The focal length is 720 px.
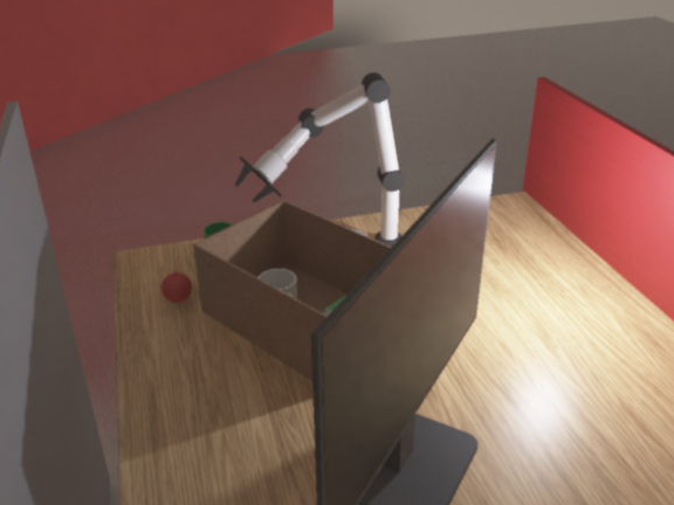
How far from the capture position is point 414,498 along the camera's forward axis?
1119 mm

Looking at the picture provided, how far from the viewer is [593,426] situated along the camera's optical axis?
4.143ft

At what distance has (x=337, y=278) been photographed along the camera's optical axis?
5.256 ft

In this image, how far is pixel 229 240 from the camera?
5.037 ft

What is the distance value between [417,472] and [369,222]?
0.840m

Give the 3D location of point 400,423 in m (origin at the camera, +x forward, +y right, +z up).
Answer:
(1.064, 0.093, -0.252)

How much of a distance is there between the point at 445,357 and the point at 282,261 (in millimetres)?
602

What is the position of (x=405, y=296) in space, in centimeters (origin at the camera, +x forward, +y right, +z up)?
(93.9, 8.9, -5.7)

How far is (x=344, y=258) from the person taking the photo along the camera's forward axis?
1.558 metres

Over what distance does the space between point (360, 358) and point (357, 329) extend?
51 mm

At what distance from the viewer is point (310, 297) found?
1.590 m

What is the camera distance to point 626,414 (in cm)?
128.7

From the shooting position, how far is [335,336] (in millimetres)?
765

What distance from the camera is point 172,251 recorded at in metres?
1.765

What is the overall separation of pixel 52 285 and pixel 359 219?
0.782 metres

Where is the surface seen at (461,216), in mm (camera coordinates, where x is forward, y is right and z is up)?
(1081, 186, 53)

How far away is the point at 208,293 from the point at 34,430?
17.02 inches

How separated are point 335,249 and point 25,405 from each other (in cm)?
69.3
